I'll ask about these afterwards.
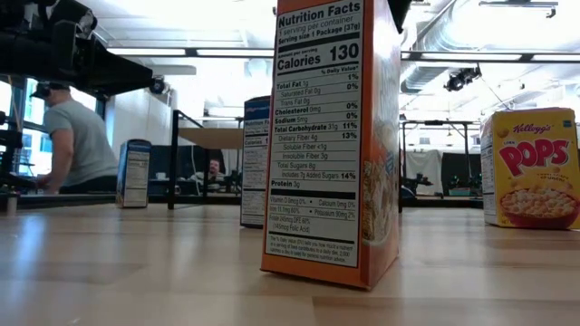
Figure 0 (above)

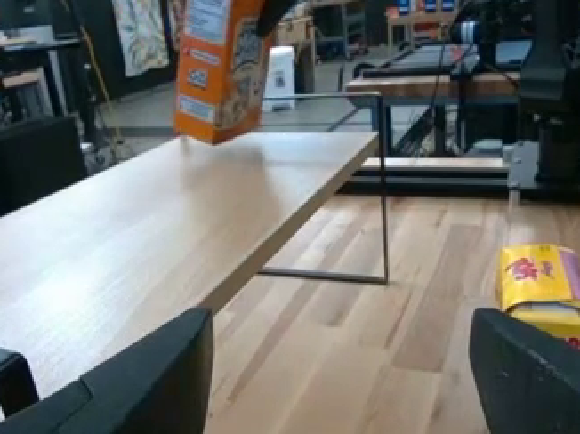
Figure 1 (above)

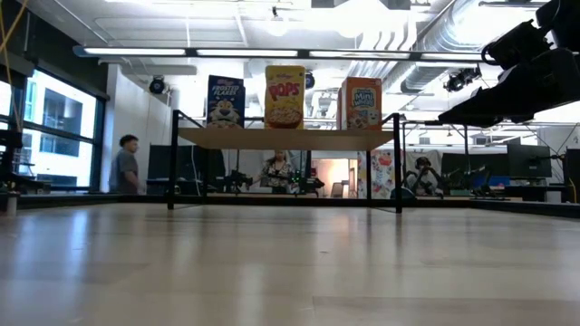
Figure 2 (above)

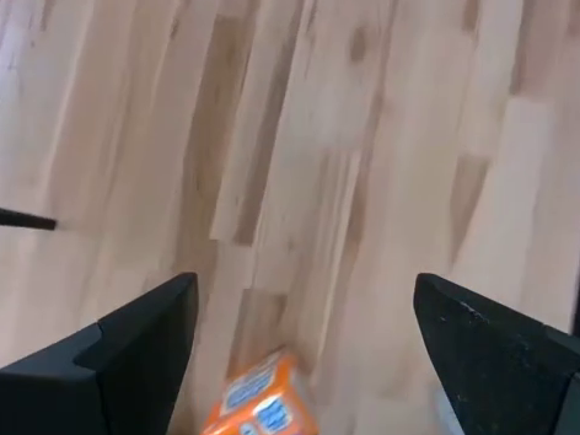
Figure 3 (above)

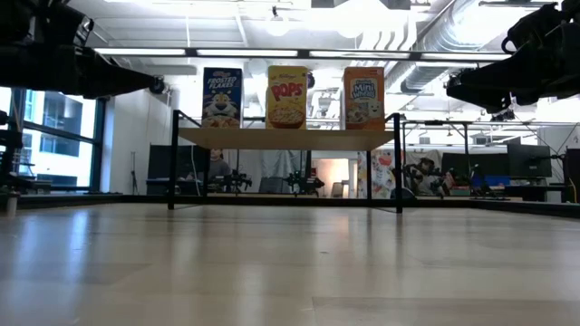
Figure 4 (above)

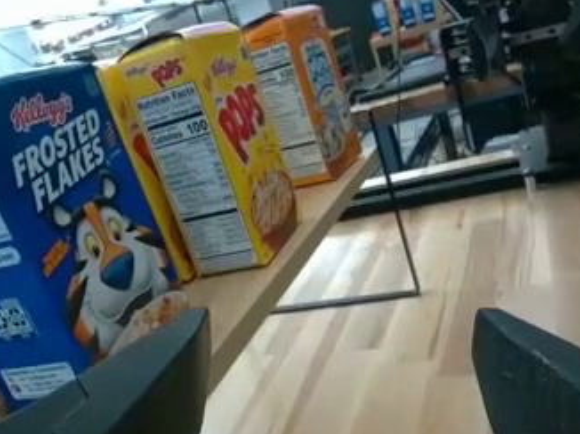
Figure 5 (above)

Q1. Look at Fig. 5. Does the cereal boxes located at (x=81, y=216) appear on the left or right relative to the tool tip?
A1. left

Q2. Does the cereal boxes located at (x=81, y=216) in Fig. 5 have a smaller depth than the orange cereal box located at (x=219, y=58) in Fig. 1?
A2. yep

